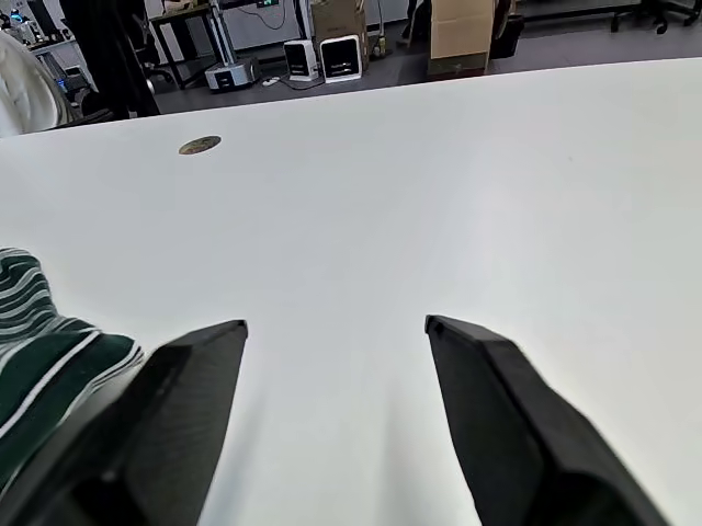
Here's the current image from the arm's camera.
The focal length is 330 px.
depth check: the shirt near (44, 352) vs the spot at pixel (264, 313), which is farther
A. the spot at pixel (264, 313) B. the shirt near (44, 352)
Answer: A
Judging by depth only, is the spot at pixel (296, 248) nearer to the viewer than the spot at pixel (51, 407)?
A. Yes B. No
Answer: B
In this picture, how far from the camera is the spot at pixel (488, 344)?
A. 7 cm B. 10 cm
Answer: A
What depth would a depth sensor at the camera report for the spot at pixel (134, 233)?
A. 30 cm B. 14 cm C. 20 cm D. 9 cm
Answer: A
